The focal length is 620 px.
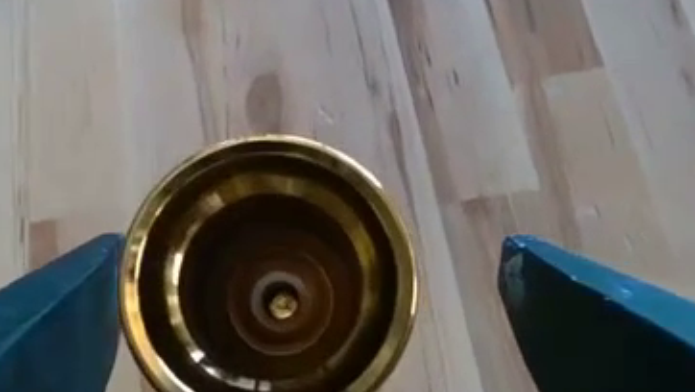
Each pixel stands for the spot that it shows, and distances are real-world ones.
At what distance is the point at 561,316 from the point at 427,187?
18.0cm

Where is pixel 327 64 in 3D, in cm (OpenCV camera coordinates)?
(-1.0, -6.1, 28.7)

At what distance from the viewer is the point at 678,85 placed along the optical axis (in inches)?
11.44

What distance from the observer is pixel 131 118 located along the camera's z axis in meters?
0.28

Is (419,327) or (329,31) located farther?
(329,31)

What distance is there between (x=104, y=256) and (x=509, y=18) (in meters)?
0.25

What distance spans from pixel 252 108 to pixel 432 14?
0.317 ft

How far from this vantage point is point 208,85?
28.1 cm

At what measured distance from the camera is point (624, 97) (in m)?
0.29

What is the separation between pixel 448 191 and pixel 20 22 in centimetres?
22.2

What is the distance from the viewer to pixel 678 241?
0.27 m

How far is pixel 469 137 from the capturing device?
0.28 meters

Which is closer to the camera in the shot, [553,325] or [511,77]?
[553,325]

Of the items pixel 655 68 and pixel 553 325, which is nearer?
pixel 553 325

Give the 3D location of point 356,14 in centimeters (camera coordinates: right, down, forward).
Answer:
(0.4, -8.7, 29.4)

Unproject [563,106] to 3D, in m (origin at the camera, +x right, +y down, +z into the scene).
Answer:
(0.094, -0.040, 0.286)

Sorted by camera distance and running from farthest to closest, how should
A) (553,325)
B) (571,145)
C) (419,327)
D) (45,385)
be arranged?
1. (571,145)
2. (419,327)
3. (553,325)
4. (45,385)

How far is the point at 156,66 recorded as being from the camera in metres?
0.28

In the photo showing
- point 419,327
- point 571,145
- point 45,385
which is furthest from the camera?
point 571,145

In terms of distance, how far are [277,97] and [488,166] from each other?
98 mm

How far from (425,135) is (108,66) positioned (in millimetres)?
151

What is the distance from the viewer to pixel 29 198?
26.4 cm

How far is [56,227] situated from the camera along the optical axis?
0.856 feet
